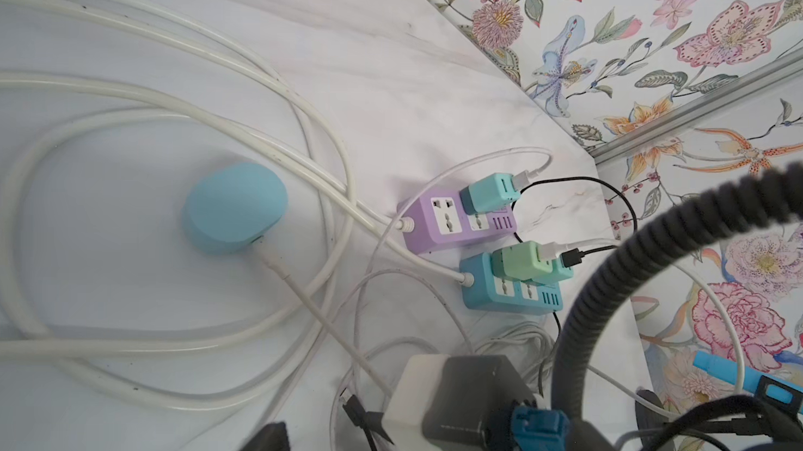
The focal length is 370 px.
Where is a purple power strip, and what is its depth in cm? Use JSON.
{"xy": [447, 228], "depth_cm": 33.7}
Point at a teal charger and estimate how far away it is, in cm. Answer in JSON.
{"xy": [236, 201], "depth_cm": 20.8}
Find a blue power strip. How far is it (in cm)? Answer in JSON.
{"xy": [494, 294], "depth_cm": 35.8}
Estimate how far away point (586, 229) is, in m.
0.690
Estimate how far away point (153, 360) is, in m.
0.182
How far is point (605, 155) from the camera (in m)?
0.913
